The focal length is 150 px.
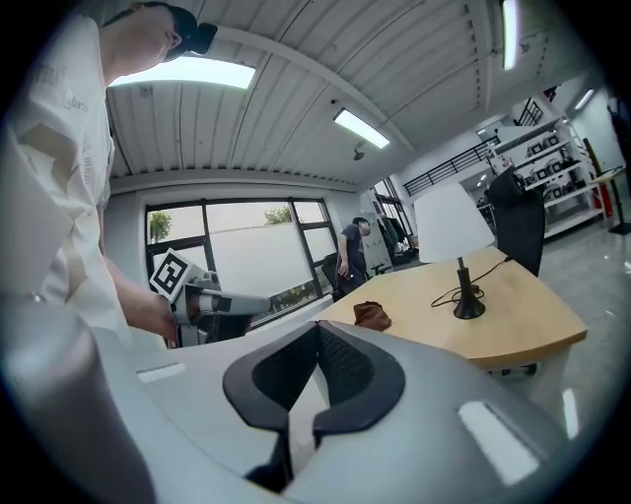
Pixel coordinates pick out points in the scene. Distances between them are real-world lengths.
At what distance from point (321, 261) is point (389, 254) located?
6.355 feet

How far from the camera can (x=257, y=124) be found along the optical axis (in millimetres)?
1474

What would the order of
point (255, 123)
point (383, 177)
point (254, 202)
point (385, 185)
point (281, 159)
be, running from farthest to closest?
point (385, 185), point (383, 177), point (254, 202), point (281, 159), point (255, 123)

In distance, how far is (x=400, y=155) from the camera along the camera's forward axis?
2.96 m

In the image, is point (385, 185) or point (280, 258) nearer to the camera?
point (280, 258)

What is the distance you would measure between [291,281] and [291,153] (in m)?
2.25

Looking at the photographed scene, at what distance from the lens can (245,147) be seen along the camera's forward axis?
175.1 centimetres

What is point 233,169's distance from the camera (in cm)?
205.8

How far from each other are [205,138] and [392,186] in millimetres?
5908

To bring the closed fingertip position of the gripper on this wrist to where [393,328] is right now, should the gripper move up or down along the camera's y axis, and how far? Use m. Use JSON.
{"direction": "down", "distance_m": 0.212}

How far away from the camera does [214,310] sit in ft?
0.59

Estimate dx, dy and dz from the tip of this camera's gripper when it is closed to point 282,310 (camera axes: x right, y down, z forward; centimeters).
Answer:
(-61.7, 104.2, 237.5)

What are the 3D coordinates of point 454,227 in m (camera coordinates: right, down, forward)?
(0.307, -0.047, 0.265)

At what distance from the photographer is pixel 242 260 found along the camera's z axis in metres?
2.29

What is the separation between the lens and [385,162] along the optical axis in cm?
326.7

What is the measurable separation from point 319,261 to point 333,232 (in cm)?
87.2

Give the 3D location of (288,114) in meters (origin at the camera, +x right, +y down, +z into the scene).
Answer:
(-0.371, -1.696, 1.480)

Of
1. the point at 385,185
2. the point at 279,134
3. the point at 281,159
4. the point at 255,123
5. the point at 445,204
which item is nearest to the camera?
the point at 445,204

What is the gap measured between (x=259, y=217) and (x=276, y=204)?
0.49 metres

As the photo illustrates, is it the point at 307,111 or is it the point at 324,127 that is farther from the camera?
the point at 324,127

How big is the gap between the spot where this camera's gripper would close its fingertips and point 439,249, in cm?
35.4

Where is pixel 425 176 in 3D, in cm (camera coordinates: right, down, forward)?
(415.5, -279.4, 467.9)

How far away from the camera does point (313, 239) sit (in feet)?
10.55

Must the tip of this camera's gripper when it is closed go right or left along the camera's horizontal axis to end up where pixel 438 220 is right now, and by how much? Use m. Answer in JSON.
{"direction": "right", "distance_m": 0.297}

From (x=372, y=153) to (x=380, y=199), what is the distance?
2231 mm

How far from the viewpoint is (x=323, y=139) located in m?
2.11
